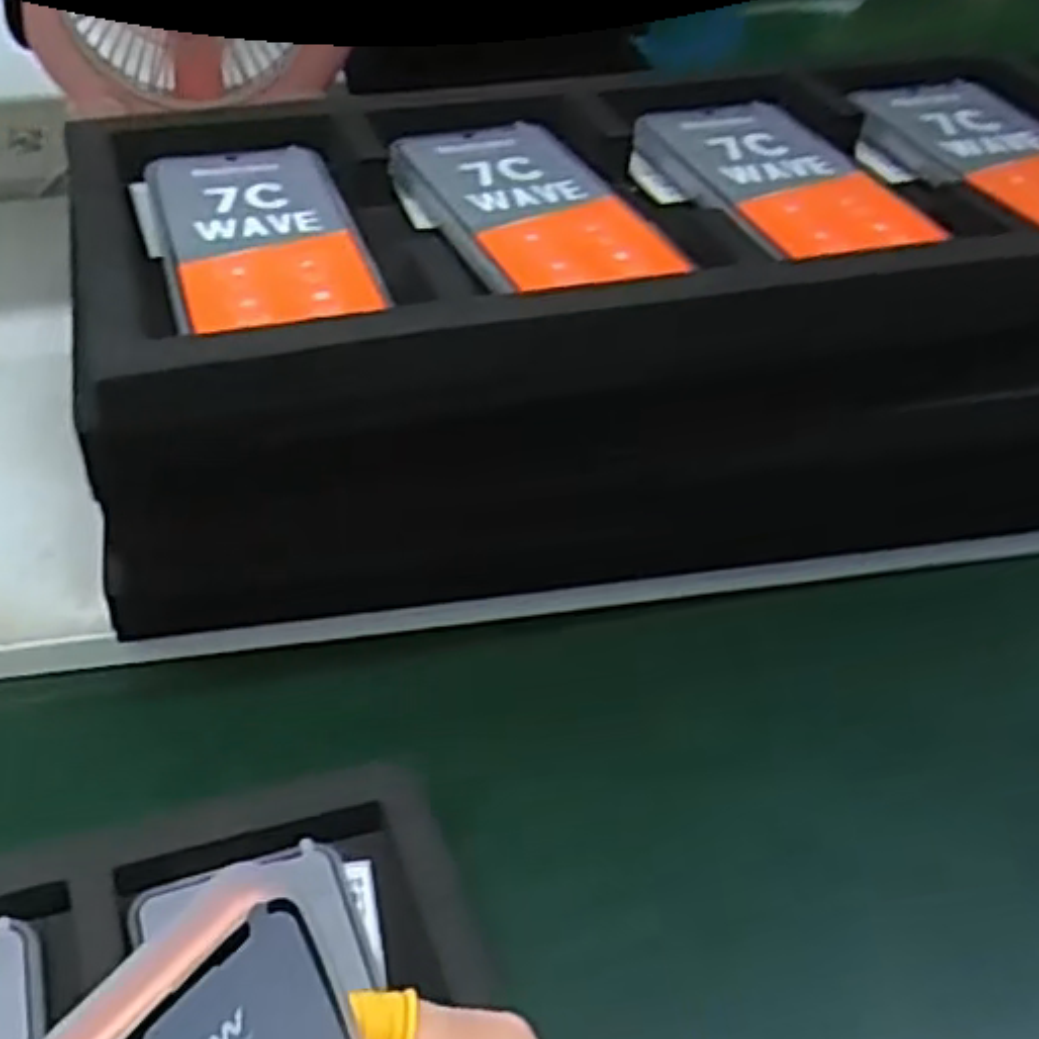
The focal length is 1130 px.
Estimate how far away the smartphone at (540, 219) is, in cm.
47.8
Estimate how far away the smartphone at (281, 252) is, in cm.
45.8
